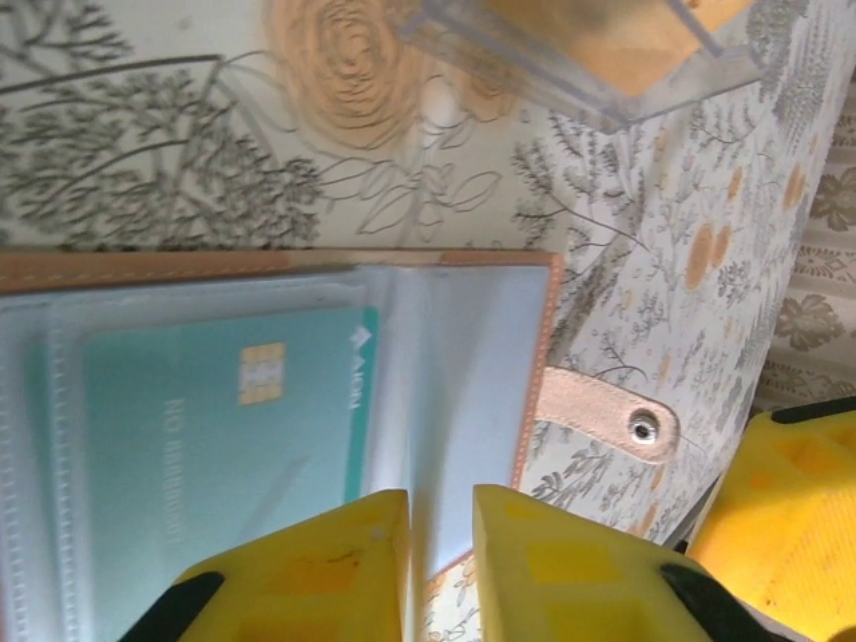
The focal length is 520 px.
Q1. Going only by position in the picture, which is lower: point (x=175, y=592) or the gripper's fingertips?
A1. point (x=175, y=592)

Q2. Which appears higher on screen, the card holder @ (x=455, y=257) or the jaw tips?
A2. the card holder @ (x=455, y=257)

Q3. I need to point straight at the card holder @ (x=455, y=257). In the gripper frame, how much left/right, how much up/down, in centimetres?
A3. 0.4 centimetres to the right, 2.7 centimetres up

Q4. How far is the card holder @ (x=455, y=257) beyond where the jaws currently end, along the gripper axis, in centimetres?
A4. 6.1 centimetres

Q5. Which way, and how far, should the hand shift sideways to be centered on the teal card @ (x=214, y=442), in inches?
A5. 1.7 inches to the left

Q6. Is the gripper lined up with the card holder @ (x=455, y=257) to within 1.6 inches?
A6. yep

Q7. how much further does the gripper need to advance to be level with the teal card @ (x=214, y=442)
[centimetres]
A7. 0.7 centimetres

